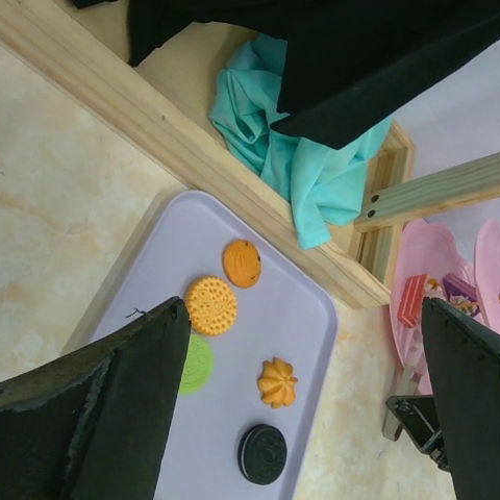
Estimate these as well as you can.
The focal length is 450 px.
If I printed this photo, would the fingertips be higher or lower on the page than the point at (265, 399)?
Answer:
In the photo, the fingertips appear higher than the point at (265, 399).
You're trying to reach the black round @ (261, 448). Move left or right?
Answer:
It's left for the black round @ (261, 448).
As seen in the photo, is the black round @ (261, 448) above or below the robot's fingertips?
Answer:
In the photo, the black round @ (261, 448) is below the robot's fingertips.
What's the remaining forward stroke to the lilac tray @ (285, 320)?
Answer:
Close to 14.7 cm.
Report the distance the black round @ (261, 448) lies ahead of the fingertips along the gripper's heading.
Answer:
It's 3.2 cm.
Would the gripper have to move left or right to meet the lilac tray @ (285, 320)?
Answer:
I'm going with left.
